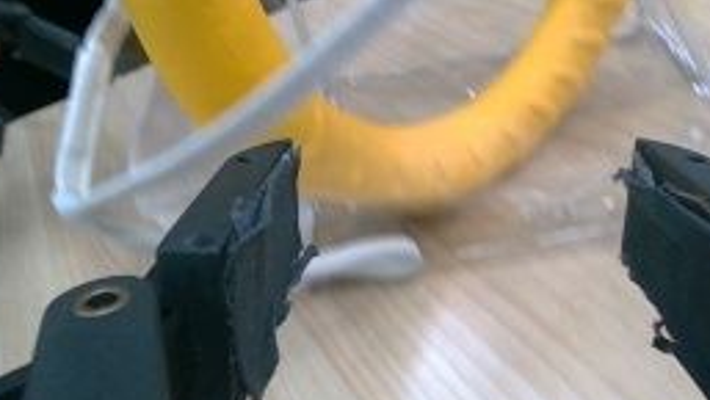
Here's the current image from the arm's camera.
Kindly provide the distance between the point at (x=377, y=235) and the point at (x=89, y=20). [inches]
About 39.5 in
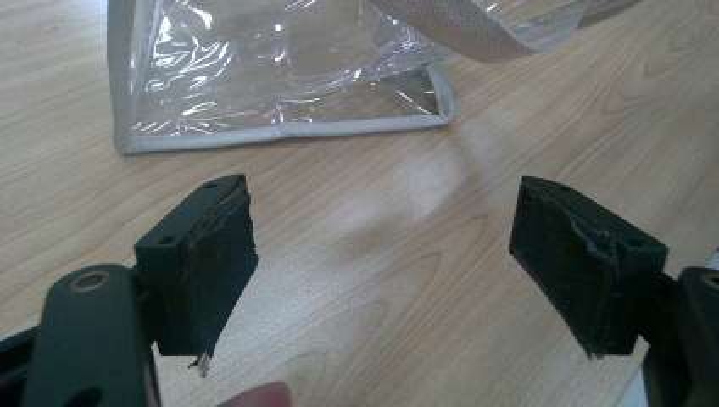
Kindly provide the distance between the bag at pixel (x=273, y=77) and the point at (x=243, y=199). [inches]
About 7.0 in
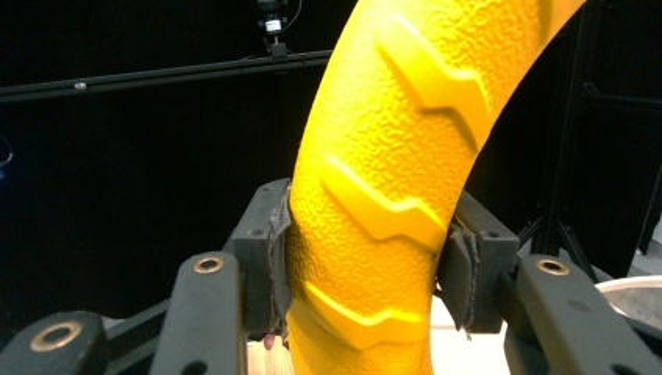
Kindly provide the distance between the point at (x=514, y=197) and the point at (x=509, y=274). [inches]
About 59.3 in
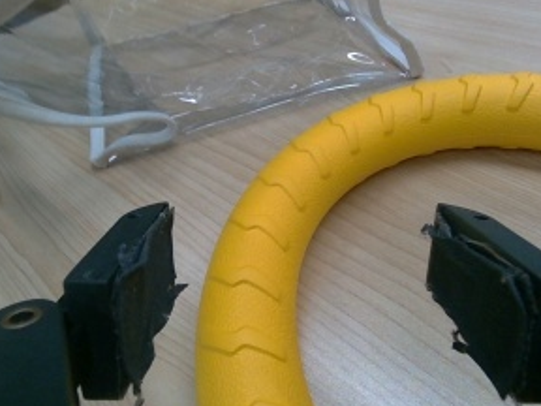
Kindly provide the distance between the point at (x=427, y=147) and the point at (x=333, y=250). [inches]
About 3.2 in
